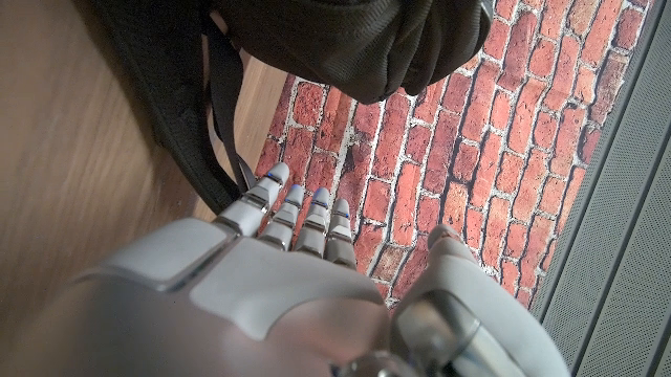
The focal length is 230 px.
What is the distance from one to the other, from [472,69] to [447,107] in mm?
107

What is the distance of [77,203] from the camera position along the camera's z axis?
0.125 metres

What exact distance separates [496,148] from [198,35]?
0.669m

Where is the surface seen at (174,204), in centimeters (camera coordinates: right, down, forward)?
(-15.8, 0.7, 22.4)

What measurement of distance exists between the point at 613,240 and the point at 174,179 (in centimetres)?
171.9

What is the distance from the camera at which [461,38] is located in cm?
14.8

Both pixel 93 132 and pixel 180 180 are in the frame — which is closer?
pixel 93 132

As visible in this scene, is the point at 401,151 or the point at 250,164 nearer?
the point at 250,164

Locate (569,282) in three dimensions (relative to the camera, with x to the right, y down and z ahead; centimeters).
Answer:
(118.6, 40.9, 120.4)

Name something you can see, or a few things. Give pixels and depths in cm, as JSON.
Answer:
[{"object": "backpack", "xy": [346, 42], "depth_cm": 10.7}]

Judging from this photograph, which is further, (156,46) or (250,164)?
(250,164)

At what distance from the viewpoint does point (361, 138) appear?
527 mm

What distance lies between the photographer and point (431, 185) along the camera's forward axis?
0.572m

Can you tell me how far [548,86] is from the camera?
0.607m

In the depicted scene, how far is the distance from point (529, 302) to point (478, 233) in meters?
0.251

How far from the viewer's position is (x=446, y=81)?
567 millimetres

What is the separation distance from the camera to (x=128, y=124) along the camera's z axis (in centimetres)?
14.1

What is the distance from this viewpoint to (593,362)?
41.23 inches
